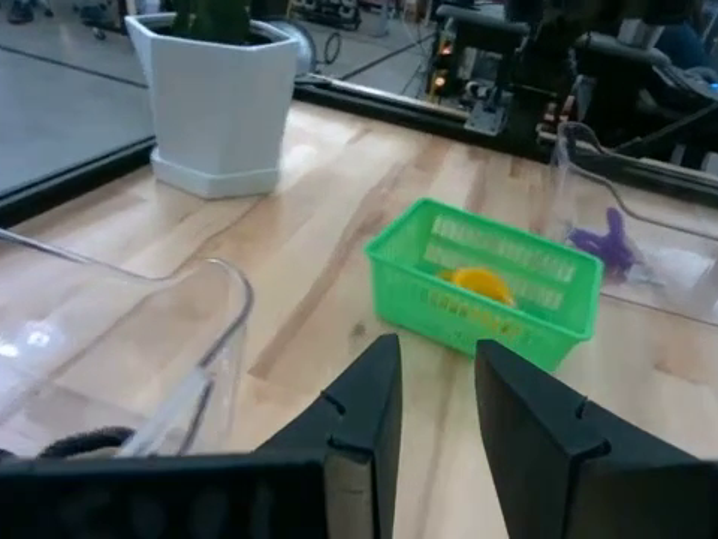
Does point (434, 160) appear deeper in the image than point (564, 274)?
Yes.
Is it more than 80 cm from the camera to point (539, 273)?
No.
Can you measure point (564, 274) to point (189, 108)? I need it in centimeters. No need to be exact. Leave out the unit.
35
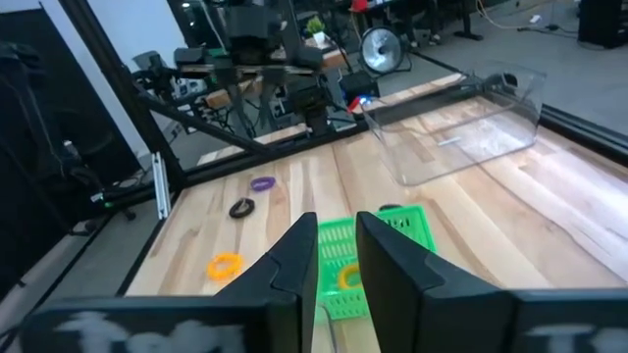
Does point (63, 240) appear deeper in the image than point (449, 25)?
No.
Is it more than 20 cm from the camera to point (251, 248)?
Yes.
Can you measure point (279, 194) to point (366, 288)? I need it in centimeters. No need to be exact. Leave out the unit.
53
